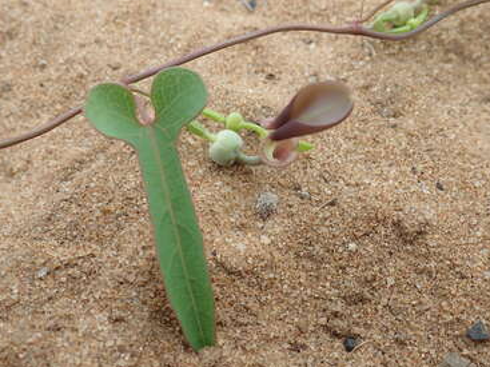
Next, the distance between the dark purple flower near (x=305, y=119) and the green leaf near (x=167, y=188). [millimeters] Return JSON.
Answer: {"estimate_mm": 29}
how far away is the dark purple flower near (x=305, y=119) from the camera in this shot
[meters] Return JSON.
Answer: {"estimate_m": 0.134}
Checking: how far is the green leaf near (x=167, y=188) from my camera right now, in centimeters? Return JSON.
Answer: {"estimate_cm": 12.1}
